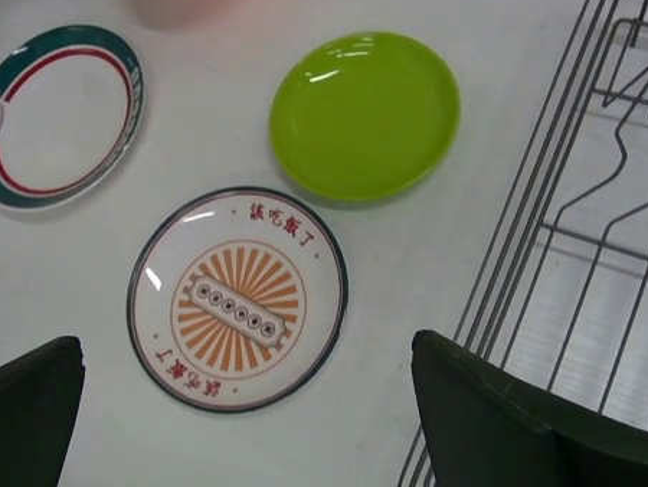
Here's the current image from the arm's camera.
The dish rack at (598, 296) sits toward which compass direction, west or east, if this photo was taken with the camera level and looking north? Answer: east
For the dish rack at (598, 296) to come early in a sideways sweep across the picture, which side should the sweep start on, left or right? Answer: right
